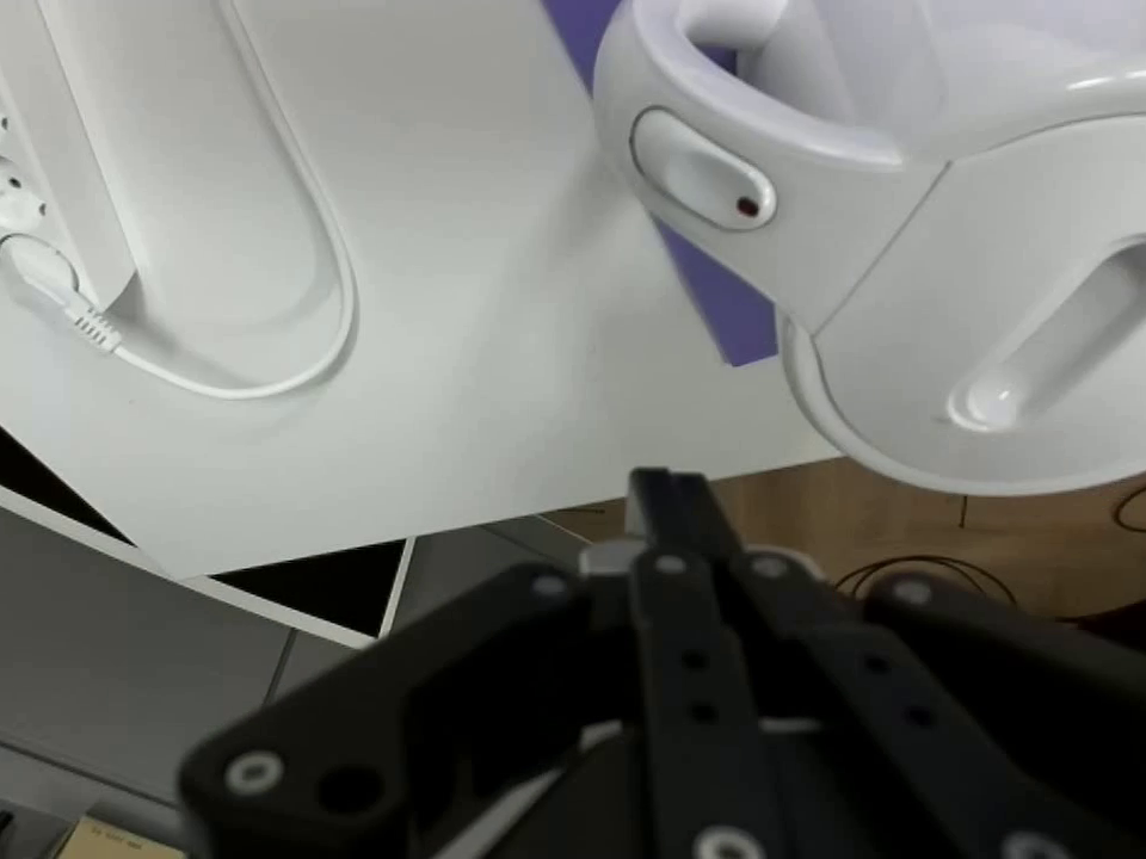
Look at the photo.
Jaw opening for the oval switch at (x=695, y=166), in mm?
15 mm

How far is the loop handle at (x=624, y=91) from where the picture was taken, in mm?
213 mm

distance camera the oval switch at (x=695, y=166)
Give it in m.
0.203 m

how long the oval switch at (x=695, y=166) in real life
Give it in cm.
3.9 cm

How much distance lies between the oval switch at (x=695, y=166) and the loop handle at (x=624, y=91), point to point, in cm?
2.8 cm

